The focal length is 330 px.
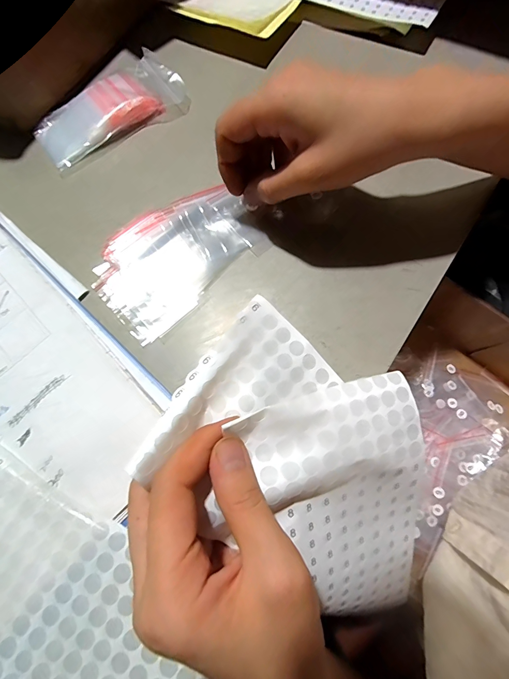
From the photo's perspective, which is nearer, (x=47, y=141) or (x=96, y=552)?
(x=96, y=552)

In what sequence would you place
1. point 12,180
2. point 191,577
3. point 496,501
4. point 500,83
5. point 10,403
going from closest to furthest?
point 191,577
point 500,83
point 10,403
point 496,501
point 12,180

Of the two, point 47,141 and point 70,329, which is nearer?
point 70,329

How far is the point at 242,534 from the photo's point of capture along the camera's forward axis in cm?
14.8

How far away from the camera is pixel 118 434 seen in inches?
8.61

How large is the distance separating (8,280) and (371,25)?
1.407 feet

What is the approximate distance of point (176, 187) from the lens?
29.5cm

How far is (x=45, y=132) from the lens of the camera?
0.316 m

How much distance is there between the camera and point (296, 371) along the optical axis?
0.207 m

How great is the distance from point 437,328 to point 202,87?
35.6cm

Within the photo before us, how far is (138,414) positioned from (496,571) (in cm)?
26.3

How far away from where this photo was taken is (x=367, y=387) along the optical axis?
0.198 metres

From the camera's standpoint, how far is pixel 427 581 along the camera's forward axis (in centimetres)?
25.2

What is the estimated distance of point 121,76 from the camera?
32.1 cm

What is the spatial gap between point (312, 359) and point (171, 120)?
0.282 m

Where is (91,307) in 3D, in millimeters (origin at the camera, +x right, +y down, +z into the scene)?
(-128, -25, 254)

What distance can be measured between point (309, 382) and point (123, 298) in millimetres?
155

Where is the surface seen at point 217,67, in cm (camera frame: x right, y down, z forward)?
(-3.9, -28.4, 34.0)

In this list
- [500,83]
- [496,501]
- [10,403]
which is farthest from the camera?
[496,501]

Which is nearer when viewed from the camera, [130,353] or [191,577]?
[191,577]

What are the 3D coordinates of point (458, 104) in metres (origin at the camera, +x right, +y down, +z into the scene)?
(0.113, -0.129, 0.179)

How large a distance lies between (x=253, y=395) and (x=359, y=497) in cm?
9.5

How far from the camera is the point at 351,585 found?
213 millimetres
